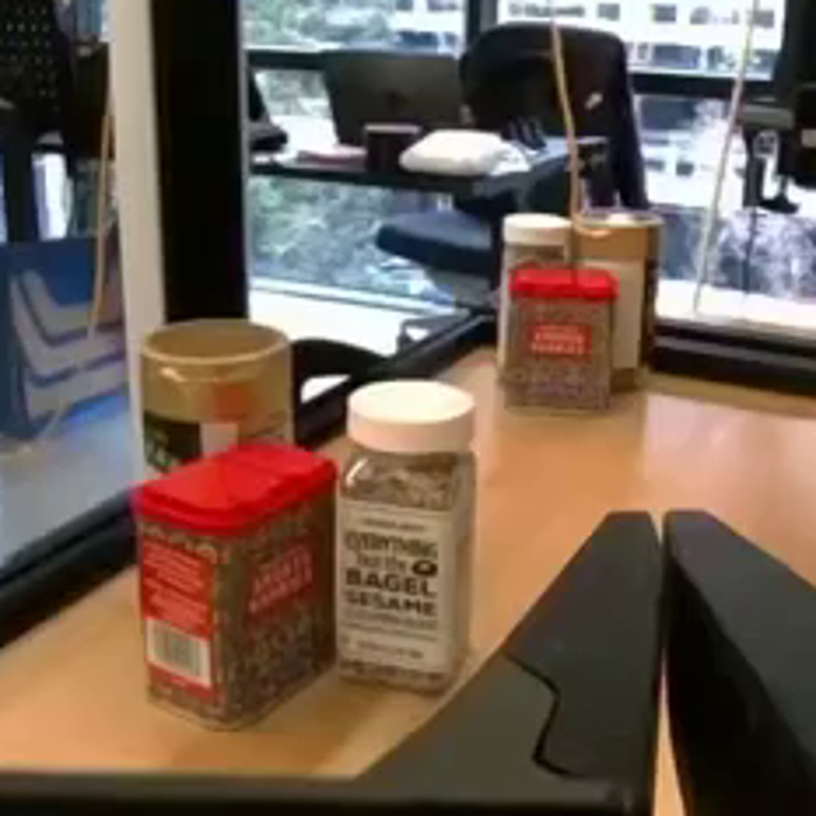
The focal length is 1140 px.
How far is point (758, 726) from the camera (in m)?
0.07
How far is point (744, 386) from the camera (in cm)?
76.5
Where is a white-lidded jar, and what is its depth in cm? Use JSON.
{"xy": [411, 418], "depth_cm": 39.1}
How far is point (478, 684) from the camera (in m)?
0.07
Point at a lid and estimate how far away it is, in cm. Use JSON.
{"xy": [215, 495], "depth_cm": 38.5}
